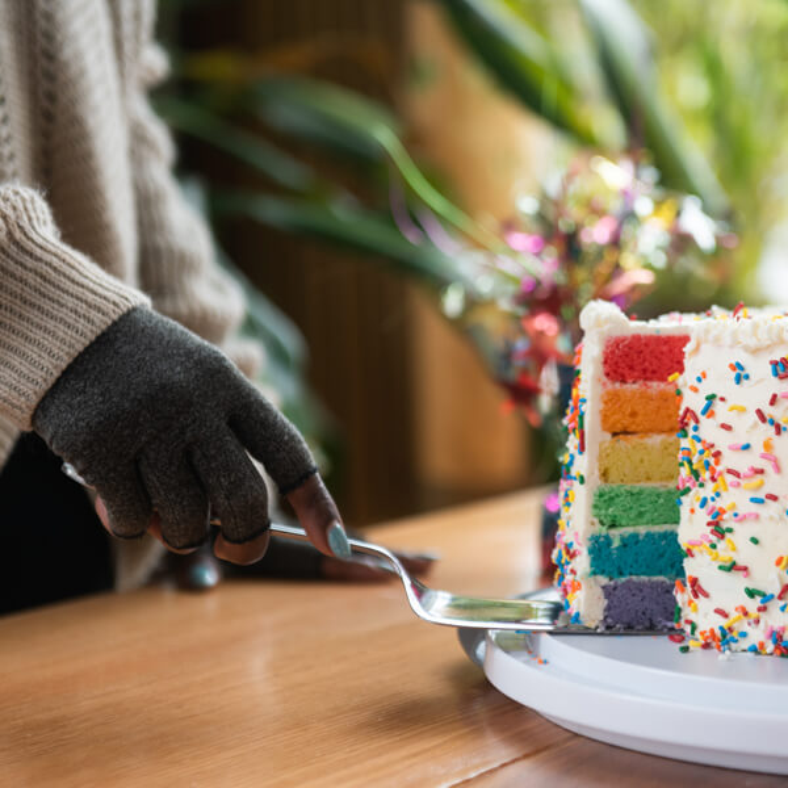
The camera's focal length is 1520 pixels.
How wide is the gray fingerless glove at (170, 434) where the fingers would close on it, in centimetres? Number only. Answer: 9.9
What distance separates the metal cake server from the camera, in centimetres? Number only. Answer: 63.4
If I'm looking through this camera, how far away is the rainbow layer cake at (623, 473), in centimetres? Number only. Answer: 65.0
